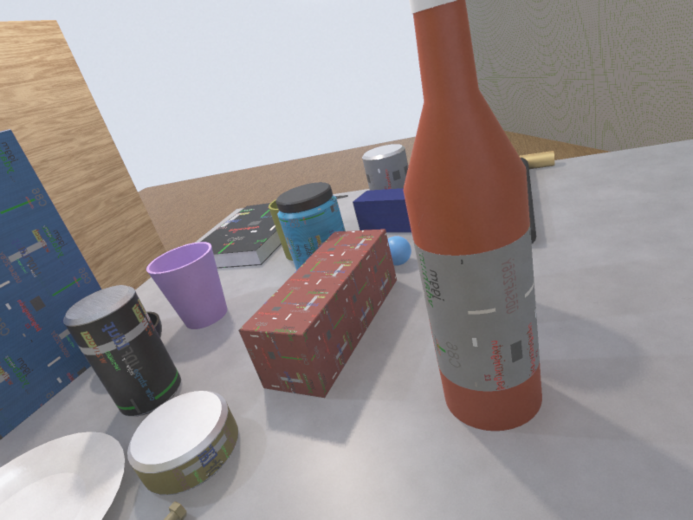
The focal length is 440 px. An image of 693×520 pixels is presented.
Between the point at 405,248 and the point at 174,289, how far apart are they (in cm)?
29.7

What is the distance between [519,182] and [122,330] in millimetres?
363

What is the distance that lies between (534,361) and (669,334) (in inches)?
5.84

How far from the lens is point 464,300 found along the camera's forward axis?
279mm

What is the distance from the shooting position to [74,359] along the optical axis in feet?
1.772

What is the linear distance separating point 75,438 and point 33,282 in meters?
0.195

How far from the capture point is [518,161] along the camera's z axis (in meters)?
0.258

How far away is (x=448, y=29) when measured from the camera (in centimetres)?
23.0

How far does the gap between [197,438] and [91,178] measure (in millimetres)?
875

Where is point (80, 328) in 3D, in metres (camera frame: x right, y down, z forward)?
(-0.240, 0.061, 0.394)

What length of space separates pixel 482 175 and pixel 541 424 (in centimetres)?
19.7

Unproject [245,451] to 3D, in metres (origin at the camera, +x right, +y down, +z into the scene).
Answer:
(-0.085, 0.162, 0.368)

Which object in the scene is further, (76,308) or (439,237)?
(76,308)

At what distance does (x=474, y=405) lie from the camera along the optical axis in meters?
0.321

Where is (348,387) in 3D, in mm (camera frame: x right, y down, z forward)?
(2, 119, 407)

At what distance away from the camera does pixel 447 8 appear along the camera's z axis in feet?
0.742

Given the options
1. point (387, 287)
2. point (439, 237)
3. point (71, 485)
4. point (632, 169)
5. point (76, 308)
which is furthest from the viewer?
point (632, 169)

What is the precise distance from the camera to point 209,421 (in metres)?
0.360

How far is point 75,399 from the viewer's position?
0.500 meters

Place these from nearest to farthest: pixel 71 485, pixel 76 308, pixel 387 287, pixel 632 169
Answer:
pixel 71 485
pixel 76 308
pixel 387 287
pixel 632 169

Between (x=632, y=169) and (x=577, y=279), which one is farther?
(x=632, y=169)

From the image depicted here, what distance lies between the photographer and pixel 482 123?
0.806ft

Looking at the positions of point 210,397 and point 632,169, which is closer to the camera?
point 210,397
